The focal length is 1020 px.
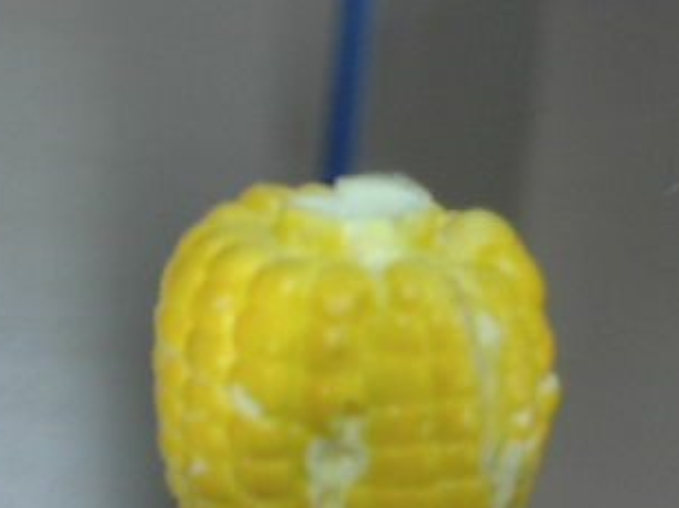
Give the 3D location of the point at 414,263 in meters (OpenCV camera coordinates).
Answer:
(0.010, 0.001, 0.141)

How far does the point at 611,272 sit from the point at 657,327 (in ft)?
0.089

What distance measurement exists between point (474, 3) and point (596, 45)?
42 millimetres

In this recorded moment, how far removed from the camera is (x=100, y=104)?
1.045 ft

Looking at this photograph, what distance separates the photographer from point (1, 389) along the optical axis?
337mm

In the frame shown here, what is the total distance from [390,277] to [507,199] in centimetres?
20.5

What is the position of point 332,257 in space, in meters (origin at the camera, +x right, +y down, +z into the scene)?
(-0.001, 0.000, 0.147)

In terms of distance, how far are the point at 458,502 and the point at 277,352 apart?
0.100 ft

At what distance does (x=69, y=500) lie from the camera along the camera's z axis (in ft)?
1.140

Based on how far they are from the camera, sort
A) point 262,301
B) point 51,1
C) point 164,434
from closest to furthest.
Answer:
1. point 262,301
2. point 164,434
3. point 51,1

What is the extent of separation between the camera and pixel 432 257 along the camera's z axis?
5.63 inches

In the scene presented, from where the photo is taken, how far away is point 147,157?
324mm

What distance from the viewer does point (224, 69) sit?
31.9 centimetres

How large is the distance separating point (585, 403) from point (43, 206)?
7.66 inches

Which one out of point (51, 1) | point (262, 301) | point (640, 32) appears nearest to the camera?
point (262, 301)

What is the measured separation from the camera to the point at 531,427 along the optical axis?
0.480 ft

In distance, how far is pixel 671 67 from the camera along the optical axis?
337 mm

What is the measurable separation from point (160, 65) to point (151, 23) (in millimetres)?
13

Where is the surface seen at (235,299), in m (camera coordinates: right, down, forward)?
(-0.014, 0.006, 0.142)

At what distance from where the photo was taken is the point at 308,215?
0.166 metres

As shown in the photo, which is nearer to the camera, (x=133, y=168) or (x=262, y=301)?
(x=262, y=301)

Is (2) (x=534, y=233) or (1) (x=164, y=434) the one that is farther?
(2) (x=534, y=233)
